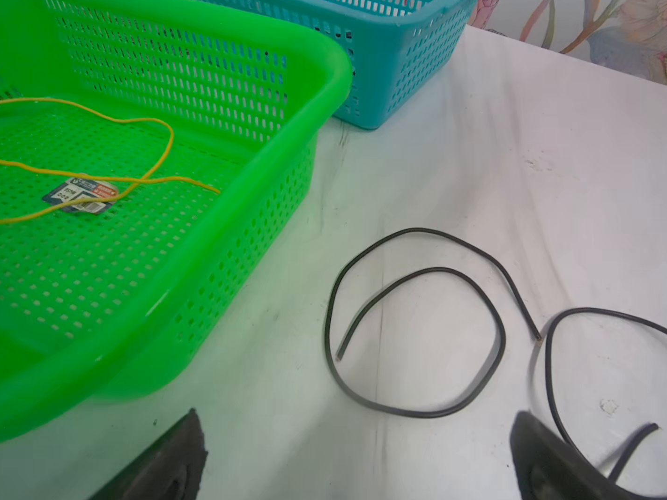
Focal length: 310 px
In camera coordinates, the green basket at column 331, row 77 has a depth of 7.4 in.
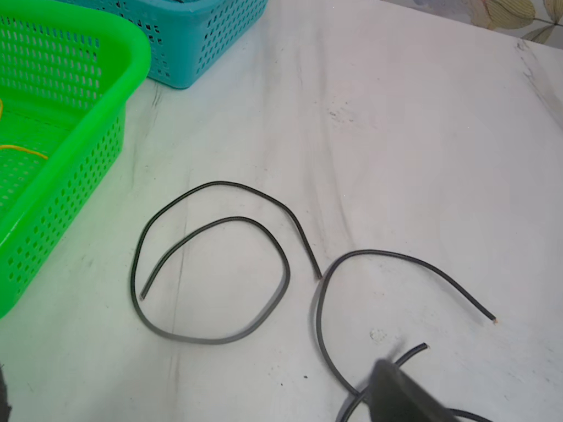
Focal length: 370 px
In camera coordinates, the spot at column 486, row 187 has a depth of 14.5 in.
